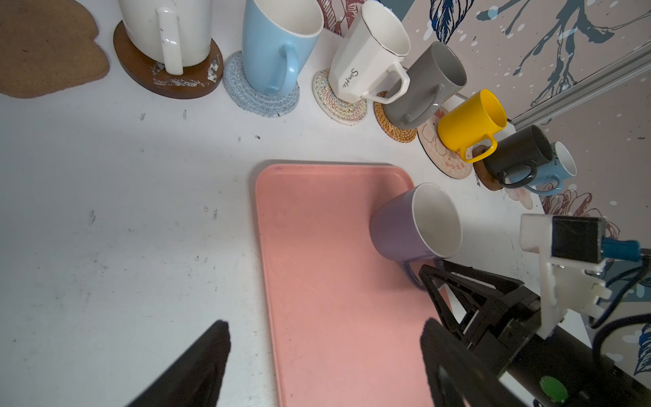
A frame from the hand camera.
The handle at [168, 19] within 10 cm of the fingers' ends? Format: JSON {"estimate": false}
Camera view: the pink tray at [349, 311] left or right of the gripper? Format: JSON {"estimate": "right"}
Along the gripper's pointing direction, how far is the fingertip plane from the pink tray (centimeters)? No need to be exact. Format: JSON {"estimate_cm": 13}
